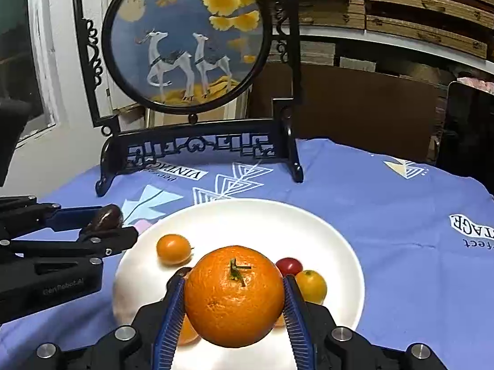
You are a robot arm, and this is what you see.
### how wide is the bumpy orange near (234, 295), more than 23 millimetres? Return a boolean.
True

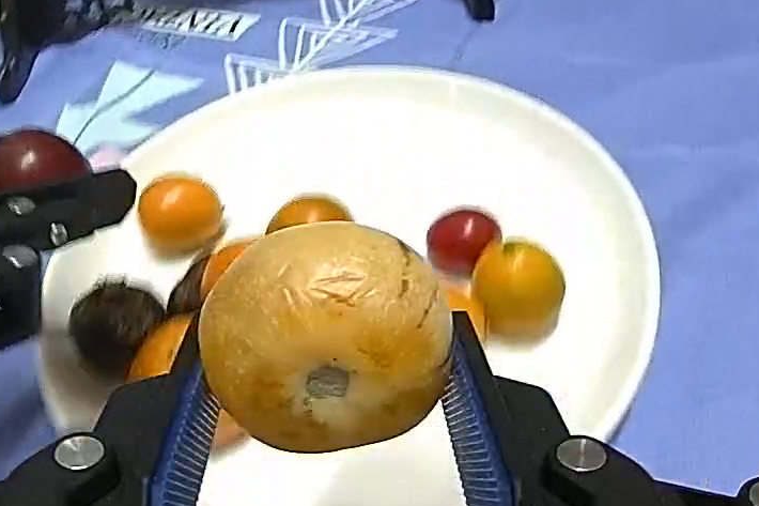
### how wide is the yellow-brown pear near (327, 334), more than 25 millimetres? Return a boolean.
True

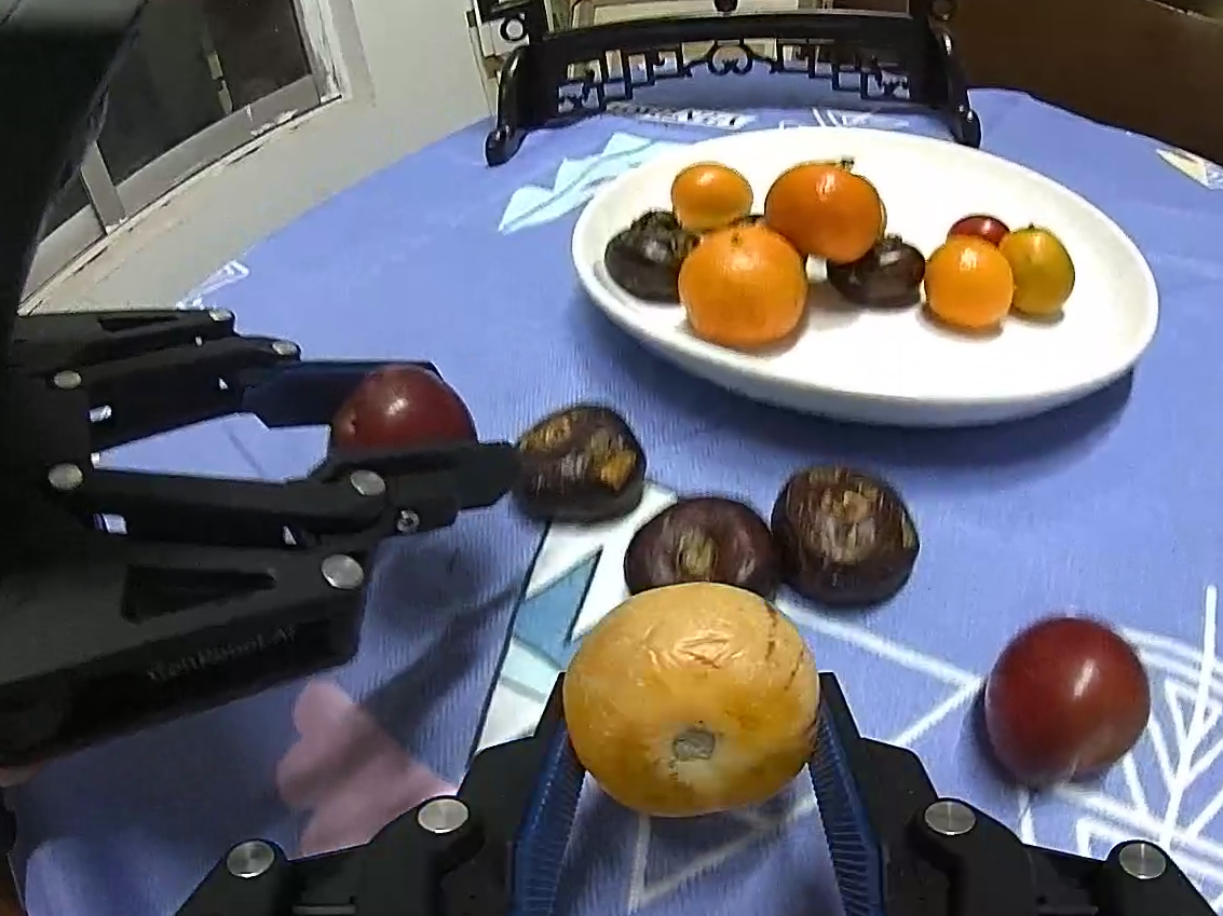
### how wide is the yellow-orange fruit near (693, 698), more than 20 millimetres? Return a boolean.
True

